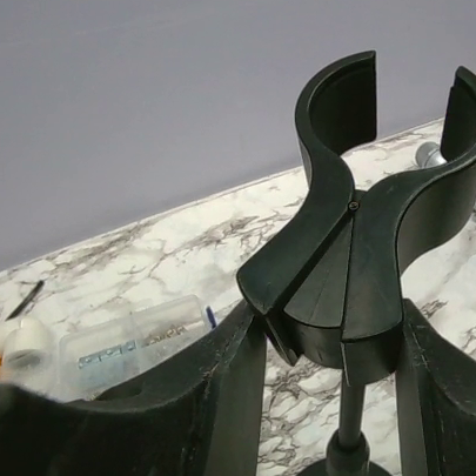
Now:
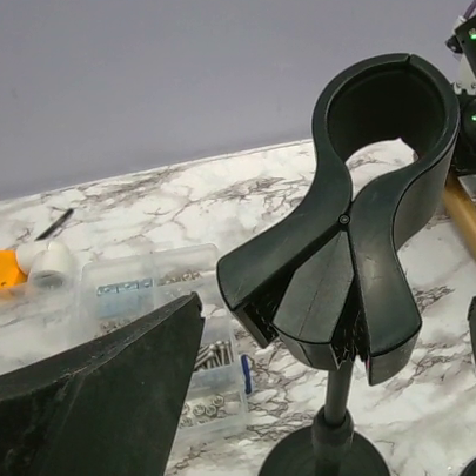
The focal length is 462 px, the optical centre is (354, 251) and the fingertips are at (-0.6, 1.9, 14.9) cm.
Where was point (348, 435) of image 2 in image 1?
[364, 460]
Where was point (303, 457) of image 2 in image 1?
out of view
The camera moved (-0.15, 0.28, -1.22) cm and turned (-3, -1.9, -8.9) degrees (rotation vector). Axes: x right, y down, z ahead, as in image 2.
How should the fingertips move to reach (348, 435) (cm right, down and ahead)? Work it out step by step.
Same point in image 1: (364, 460)
Lens distortion: too large to triangulate
Estimated depth ≈ 26.3 cm
Right of the camera = (x − centre x) × depth ÷ focal length = (348 − 354) × 26.3 ÷ 462 = -0.3 cm
Down from the camera = (y − centre y) × depth ÷ focal length = (435 − 251) × 26.3 ÷ 462 = 10.5 cm
From the fingertips = (right, down, depth) − fingertips = (-0.3, 10.5, 26.3) − (-0.6, 1.9, 14.9) = (0.3, 8.6, 11.4) cm
Would closing now pinch that exact spot? no
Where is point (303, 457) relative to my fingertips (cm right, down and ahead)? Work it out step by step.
Same point in image 1: out of view, so can't triangulate
Estimated depth ≈ 37.1 cm
Right of the camera ≈ -4.1 cm
Down from the camera ≈ 16.7 cm
From the fingertips = (right, down, depth) − fingertips = (-4.1, 16.7, 37.1) − (-0.6, 1.9, 14.9) = (-3.5, 14.8, 22.2) cm
Would closing now pinch that exact spot? no
